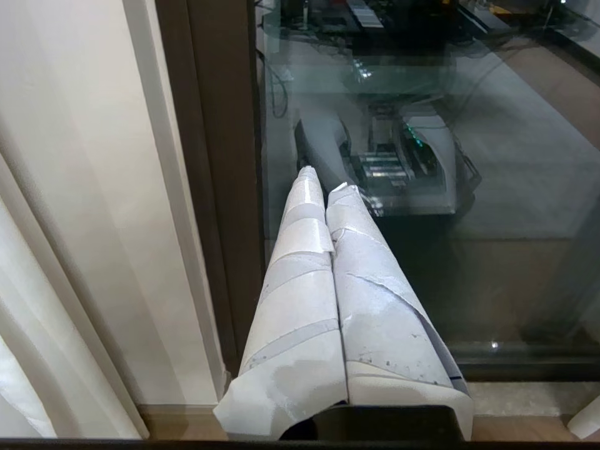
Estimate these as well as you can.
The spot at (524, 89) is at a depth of 54cm.
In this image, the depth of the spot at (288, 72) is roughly 50cm.
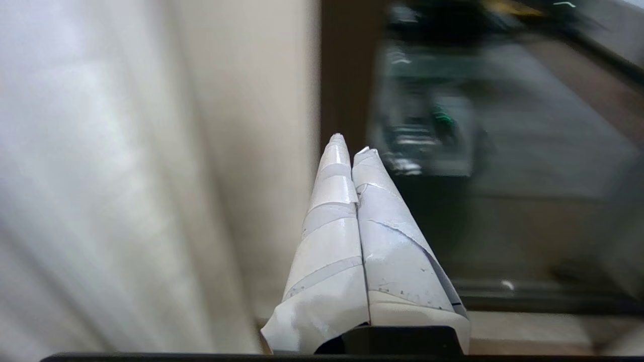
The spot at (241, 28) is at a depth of 42cm.
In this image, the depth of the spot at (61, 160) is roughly 33cm.
